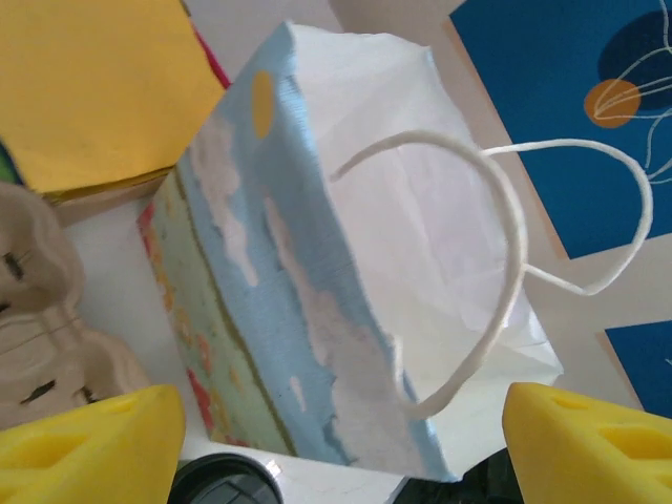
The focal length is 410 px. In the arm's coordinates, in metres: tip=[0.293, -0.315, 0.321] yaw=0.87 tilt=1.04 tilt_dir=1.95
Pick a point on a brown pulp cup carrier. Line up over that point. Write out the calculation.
Brown pulp cup carrier: at (61, 366)
Going straight down, the gripper lands at: (116, 423)
Error right in the picture ≈ -0.036 m
Error up in the picture ≈ 0.035 m
Picture right, in the arm's axes = (cos(yaw), sin(yaw)) = (cos(0.87), sin(0.87)) = (0.645, 0.764)
Picture up, in the arm's axes = (-sin(yaw), cos(yaw)) = (-0.764, 0.645)
Move = error right × picture right + error up × picture up = -0.036 × (0.645, 0.764) + 0.035 × (-0.764, 0.645) = (-0.050, -0.005) m
Target = tip + move = (0.293, -0.315) + (-0.050, -0.005) = (0.243, -0.320) m
Distance to move = √((-0.050)² + (-0.005)²) = 0.050 m
Lined up to begin with (within 0.02 m)? 0.050 ≥ 0.02, so no
